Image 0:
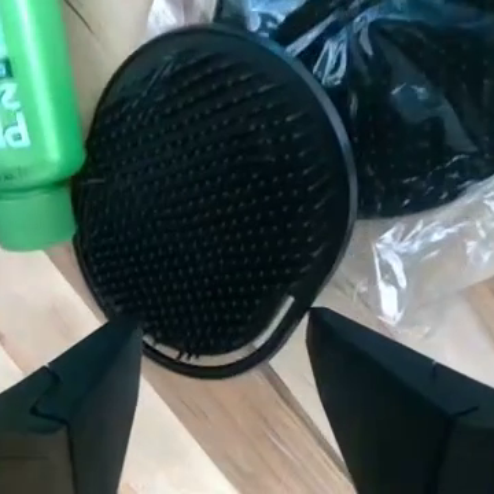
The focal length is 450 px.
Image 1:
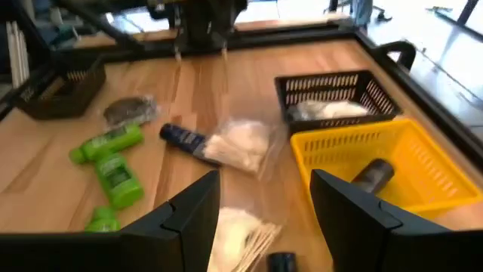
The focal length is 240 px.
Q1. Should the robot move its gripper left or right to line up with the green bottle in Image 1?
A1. left

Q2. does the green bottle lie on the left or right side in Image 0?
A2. left

